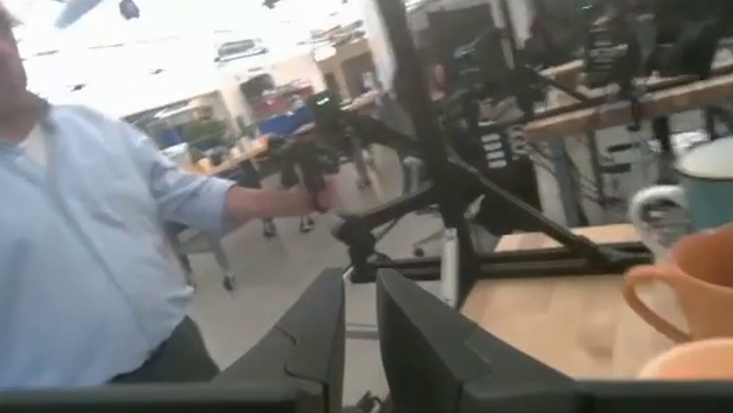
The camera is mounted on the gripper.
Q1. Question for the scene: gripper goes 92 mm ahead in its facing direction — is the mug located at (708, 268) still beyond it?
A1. Yes

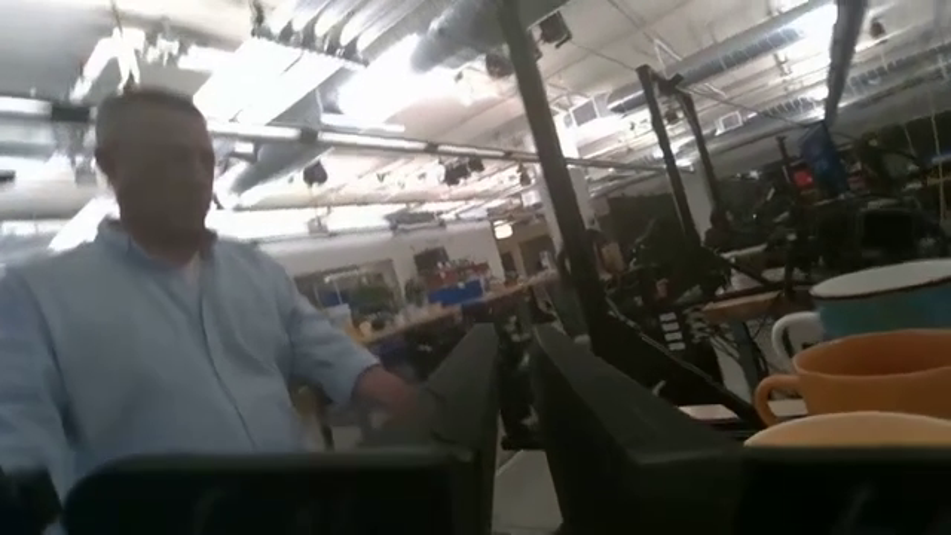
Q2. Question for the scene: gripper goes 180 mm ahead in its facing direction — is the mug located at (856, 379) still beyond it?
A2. No

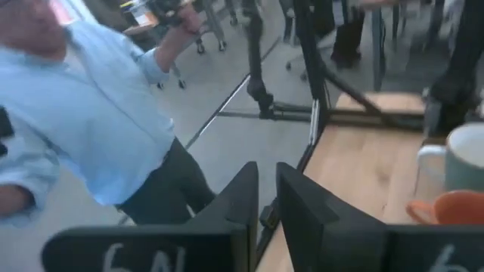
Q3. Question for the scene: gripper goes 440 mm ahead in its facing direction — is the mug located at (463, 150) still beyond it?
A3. No

